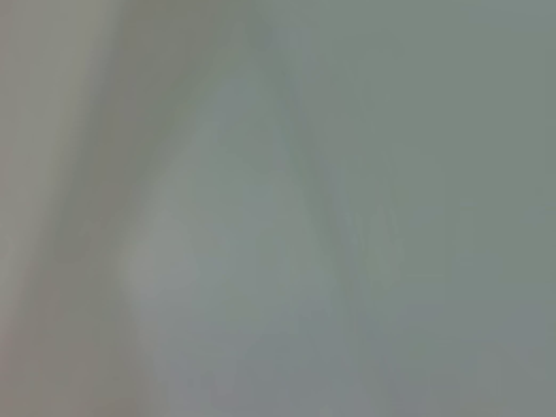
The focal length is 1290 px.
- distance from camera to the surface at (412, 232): 0.533 meters.
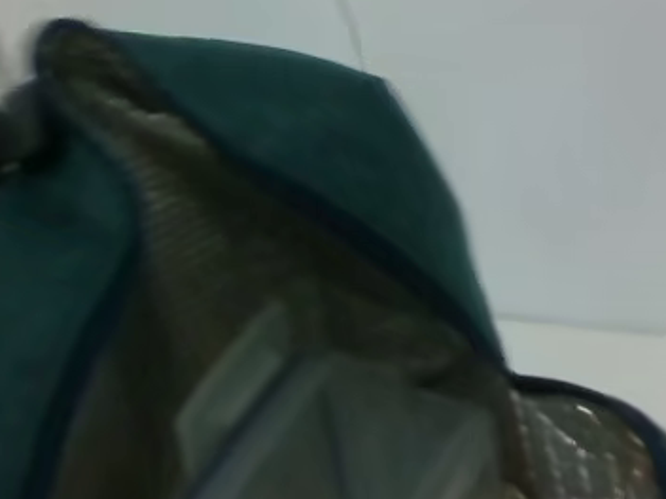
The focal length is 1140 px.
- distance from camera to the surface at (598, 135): 0.620 meters.
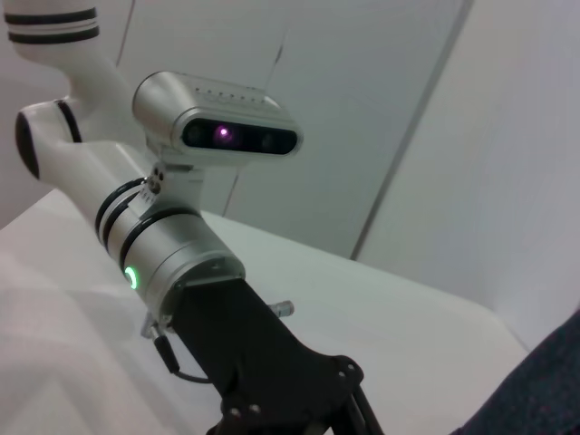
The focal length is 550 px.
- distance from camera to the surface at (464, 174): 0.915 meters.
